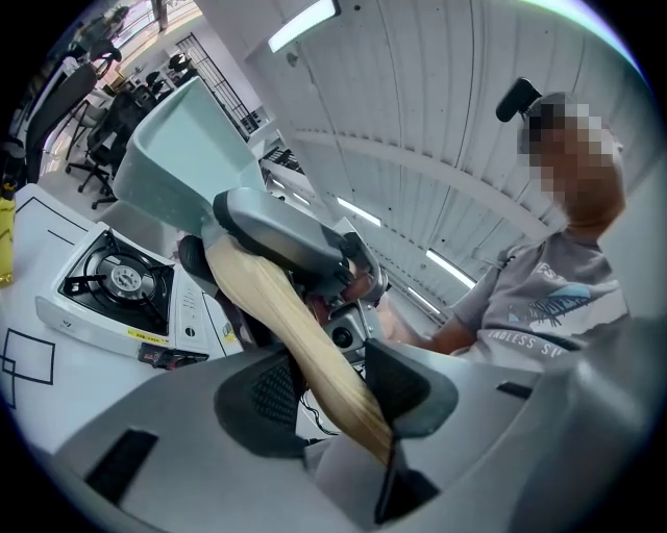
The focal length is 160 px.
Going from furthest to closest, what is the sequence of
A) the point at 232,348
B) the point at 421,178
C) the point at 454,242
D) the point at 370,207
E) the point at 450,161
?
the point at 370,207 → the point at 454,242 → the point at 421,178 → the point at 450,161 → the point at 232,348

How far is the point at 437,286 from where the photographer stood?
3914 mm

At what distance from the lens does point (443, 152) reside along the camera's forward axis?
128.5 centimetres

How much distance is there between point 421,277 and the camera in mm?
4310

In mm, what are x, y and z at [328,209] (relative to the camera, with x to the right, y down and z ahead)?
(-224, -1841, 4940)

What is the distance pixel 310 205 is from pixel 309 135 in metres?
2.55

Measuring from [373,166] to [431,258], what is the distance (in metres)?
1.83

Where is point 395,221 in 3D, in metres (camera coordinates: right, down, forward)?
(1.288, -0.972, 3.200)

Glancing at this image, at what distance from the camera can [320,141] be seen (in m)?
2.47

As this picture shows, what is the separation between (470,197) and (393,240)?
252.2 centimetres

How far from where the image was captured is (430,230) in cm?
251.2

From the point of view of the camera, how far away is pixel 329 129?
87.62 inches

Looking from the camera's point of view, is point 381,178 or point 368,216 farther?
point 368,216

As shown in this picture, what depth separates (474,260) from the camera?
6.911ft

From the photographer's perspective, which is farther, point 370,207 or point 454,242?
point 370,207

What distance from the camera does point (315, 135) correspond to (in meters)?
2.52

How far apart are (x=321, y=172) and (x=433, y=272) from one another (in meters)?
3.84

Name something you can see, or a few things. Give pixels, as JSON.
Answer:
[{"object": "white single-burner gas stove", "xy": [109, 286]}, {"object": "pan", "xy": [178, 157]}]
